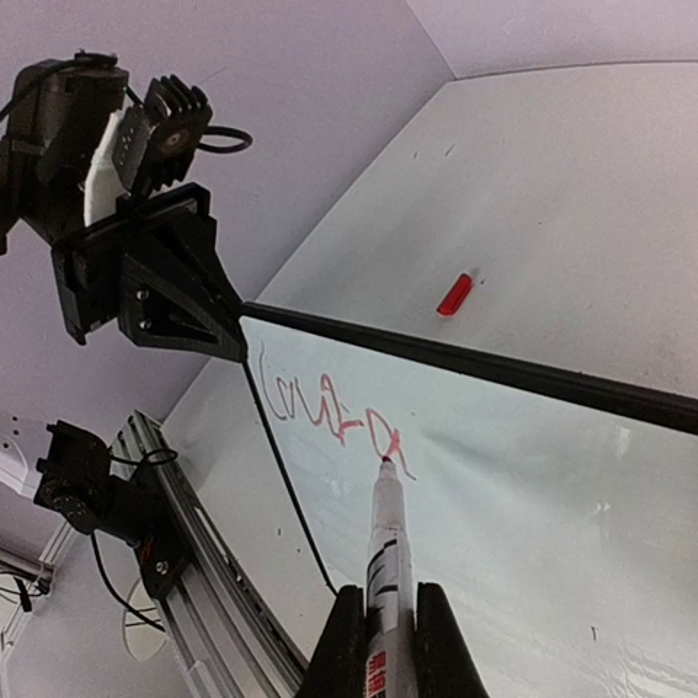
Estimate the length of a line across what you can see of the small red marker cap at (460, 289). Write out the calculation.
Physical size ≈ 4.6 cm
Edge pixels: (443, 316), (471, 275)
Size in the image = √((471 − 443)² + (316 − 275)²) = 50 px
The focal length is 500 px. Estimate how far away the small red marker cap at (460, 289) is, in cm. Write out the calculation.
Distance from the camera = focal length × physical size ÷ size in the image = 500 × 4.6 ÷ 50 = 46.0 cm
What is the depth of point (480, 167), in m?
0.550
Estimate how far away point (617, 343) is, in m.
0.327
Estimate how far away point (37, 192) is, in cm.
25.4
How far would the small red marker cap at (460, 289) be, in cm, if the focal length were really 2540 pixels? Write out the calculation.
Distance from the camera = focal length × physical size ÷ size in the image = 2540 × 4.6 ÷ 50 = 233.7 cm
